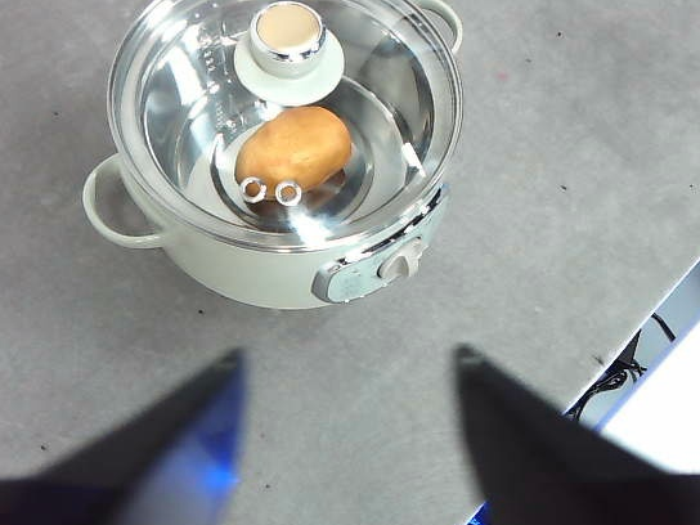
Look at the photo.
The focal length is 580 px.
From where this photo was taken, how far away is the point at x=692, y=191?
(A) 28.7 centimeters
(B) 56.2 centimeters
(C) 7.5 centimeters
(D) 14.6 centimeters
B
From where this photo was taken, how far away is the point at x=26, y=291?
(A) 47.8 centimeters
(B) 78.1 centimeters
A
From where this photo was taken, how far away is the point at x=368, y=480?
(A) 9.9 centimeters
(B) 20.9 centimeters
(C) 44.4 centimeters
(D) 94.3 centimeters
C
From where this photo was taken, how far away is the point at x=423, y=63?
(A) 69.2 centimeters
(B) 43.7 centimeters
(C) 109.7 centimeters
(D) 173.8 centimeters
B
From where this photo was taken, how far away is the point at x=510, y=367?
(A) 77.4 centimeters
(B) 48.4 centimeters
B
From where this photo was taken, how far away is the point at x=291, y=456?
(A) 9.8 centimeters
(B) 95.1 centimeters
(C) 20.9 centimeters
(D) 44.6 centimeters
D
